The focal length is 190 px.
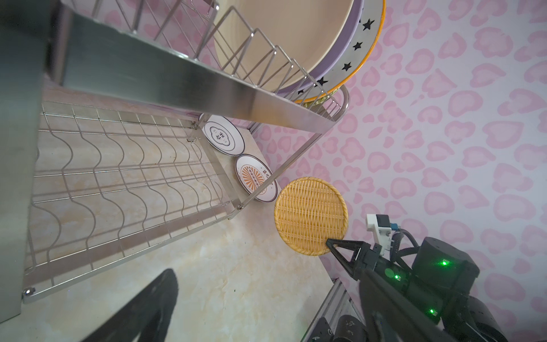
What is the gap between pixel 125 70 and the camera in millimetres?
87

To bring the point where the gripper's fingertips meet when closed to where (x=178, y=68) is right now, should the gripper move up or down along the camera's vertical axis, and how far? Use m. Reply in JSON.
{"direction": "up", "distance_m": 0.101}

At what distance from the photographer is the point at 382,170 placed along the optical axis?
0.671 meters

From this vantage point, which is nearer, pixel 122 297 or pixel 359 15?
pixel 359 15

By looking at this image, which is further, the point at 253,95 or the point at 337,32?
the point at 337,32

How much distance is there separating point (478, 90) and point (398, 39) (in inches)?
10.60

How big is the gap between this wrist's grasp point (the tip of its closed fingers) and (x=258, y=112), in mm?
132

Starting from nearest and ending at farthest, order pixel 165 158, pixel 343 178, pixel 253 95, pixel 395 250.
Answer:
pixel 253 95 < pixel 395 250 < pixel 165 158 < pixel 343 178

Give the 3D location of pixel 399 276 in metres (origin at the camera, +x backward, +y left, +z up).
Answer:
(-0.347, -0.243, -0.178)

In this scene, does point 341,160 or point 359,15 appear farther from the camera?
point 341,160

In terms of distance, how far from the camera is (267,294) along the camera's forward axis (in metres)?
0.485

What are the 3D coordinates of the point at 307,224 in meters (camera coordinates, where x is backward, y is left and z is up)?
(-0.465, -0.100, -0.122)

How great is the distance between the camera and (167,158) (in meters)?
0.504

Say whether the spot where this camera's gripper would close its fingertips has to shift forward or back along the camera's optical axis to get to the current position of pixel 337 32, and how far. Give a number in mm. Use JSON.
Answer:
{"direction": "forward", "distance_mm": 106}

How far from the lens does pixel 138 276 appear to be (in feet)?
1.080

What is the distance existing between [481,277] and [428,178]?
281 mm

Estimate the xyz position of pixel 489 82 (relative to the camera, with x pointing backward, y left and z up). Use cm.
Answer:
(-52.4, -61.1, 22.6)

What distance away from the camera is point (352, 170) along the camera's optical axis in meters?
0.726

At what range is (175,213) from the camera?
0.437m

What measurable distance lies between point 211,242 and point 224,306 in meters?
0.128

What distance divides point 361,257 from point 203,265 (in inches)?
12.96

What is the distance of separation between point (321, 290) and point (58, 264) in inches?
25.53

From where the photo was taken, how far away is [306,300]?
0.566m

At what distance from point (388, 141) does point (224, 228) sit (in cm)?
60.2

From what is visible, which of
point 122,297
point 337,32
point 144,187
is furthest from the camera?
point 144,187

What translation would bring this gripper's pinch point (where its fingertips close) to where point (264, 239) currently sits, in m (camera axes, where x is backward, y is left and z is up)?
(-0.491, 0.005, -0.146)

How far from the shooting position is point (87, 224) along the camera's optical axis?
0.321 meters
